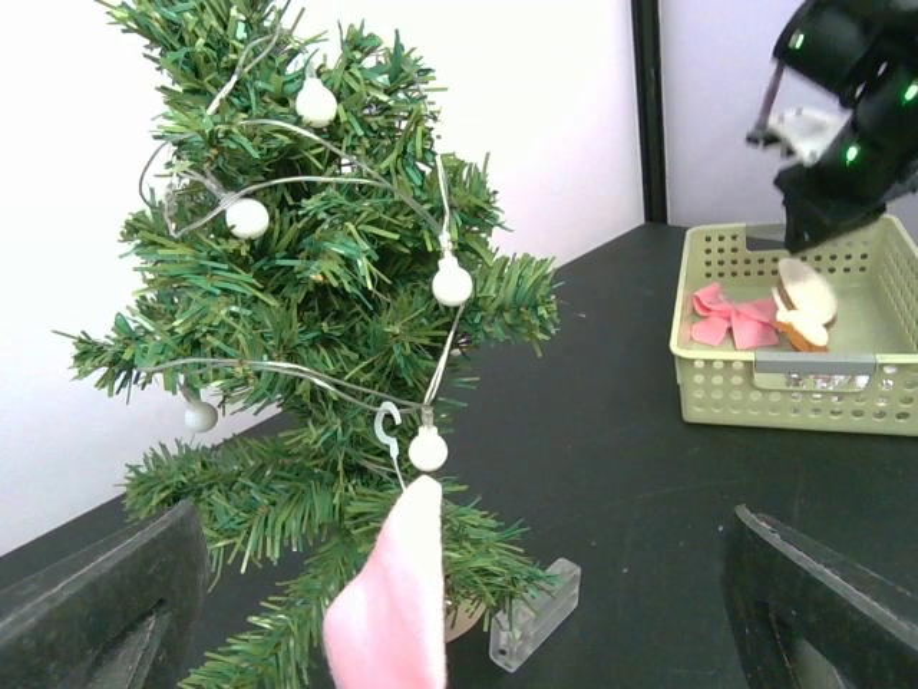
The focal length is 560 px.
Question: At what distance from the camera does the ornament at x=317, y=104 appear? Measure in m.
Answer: About 0.211 m from the camera.

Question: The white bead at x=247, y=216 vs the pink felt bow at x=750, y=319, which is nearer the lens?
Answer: The white bead is nearer the lens.

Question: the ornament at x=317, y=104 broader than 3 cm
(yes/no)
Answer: no

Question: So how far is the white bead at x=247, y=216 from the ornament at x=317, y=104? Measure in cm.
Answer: They're about 5.0 cm apart.

